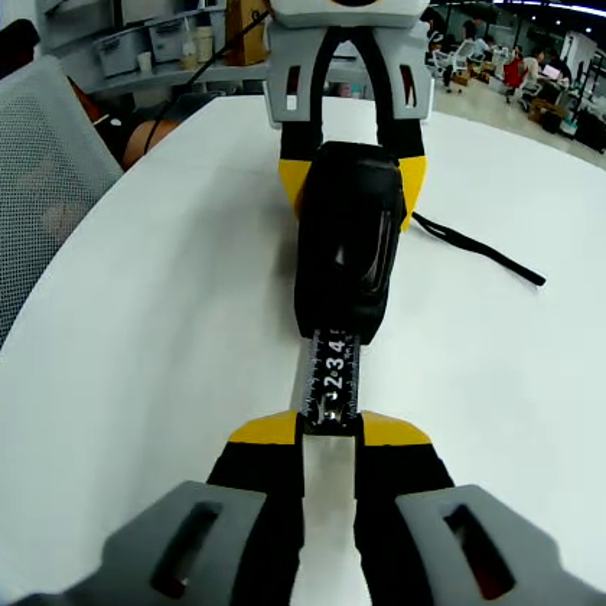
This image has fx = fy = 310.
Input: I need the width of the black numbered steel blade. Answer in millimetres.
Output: 21
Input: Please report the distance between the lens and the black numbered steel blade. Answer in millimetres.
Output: 118
